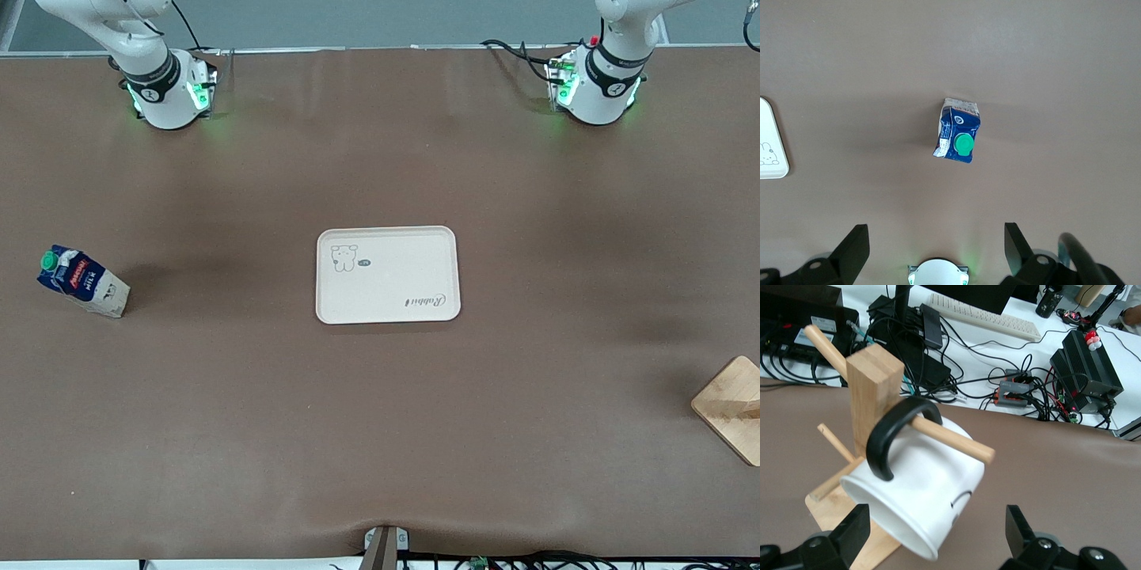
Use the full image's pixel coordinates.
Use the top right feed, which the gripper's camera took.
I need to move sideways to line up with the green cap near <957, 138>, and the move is 2.2cm to the right.
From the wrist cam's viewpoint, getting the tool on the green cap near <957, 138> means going up.
